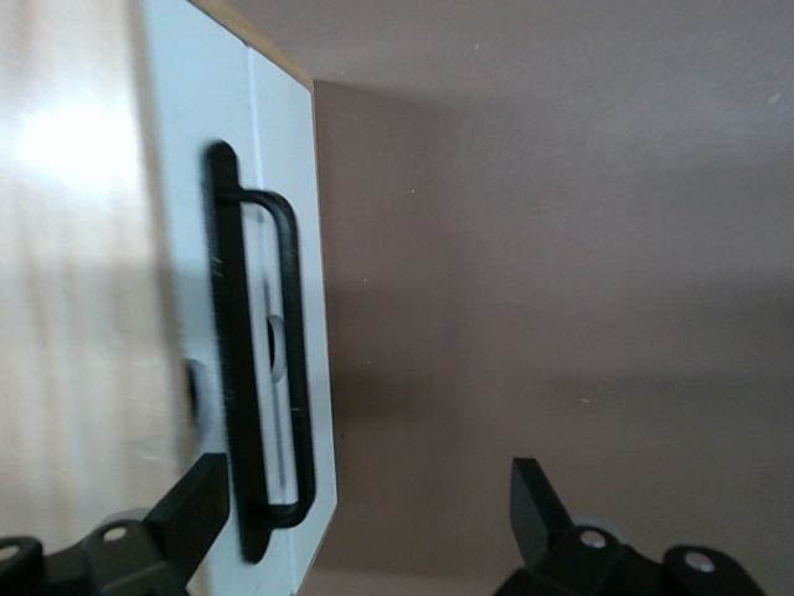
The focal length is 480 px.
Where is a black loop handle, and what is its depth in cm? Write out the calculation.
Position in the image: (261, 518)
Endpoints: (250, 190), (274, 527)
Size in pixels = √((274 − 250)² + (527 − 190)²) = 338 px
Actual size ≈ 15.6 cm
Depth = focal length × actual size / size in pixels = 480 × 15.6 / 338 = 22.2 cm
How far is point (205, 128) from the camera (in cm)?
19.8
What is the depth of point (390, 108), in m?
0.348
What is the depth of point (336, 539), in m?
0.418
